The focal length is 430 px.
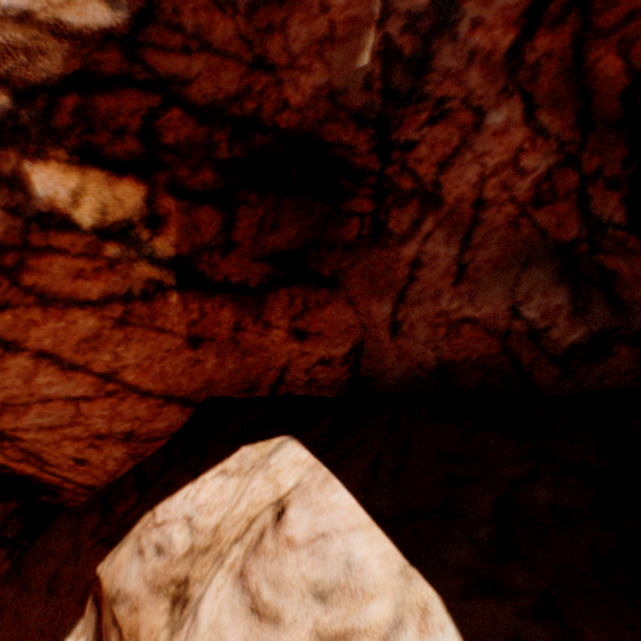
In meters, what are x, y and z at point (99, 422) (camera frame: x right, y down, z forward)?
(-2.54, 1.20, 5.24)

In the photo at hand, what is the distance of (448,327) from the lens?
4.51 meters

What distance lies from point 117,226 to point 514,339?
4.07m

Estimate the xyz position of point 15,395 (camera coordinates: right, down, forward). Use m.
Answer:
(-3.17, 0.81, 4.83)

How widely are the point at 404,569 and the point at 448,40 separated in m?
4.55

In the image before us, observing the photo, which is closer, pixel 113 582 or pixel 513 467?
pixel 513 467

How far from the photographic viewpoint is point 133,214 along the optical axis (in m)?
4.30

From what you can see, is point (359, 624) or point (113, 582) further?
point (113, 582)

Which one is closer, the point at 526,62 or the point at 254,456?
the point at 526,62

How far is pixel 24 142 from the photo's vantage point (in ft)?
12.9

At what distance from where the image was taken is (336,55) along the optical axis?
4.16 m

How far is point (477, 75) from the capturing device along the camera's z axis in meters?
3.97

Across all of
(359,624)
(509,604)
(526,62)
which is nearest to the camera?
(509,604)

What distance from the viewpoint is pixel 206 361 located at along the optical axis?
5.19 m

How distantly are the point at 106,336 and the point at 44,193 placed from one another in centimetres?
141

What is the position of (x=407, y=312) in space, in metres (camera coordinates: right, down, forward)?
(0.97, -0.08, 4.60)

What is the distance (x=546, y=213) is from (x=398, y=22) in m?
2.26

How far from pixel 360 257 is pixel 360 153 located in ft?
3.73

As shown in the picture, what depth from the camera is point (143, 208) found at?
434cm

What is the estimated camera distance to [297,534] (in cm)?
357

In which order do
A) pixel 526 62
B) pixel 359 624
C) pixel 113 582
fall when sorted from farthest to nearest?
1. pixel 113 582
2. pixel 526 62
3. pixel 359 624

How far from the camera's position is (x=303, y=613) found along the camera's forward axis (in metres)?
3.17

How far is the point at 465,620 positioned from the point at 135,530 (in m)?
3.89
